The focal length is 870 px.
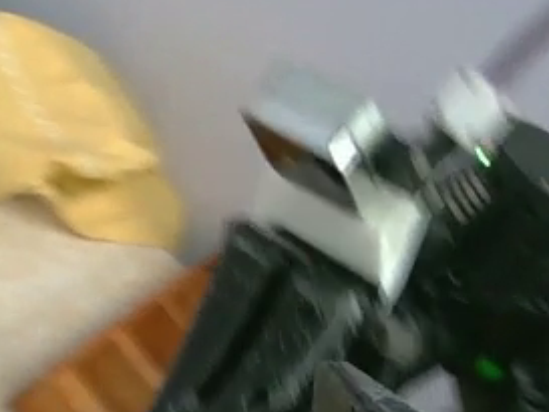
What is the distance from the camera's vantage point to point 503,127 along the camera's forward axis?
0.344 metres

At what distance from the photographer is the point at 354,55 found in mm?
852

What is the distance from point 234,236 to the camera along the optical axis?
317mm

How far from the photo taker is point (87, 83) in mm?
812

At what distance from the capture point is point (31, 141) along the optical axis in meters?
0.721

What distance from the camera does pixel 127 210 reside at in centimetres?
84.8

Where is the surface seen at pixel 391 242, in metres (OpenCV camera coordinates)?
(0.037, 0.013, 0.303)

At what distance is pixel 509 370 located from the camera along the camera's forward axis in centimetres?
37.7

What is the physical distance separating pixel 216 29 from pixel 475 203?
0.592 meters

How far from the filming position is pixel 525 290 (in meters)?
0.347

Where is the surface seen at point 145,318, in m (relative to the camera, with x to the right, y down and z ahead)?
(-0.111, 0.096, 0.732)

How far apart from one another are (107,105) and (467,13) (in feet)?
1.083

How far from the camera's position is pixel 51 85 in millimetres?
778

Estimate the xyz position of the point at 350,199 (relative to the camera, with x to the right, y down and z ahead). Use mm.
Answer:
(23, -2, 290)
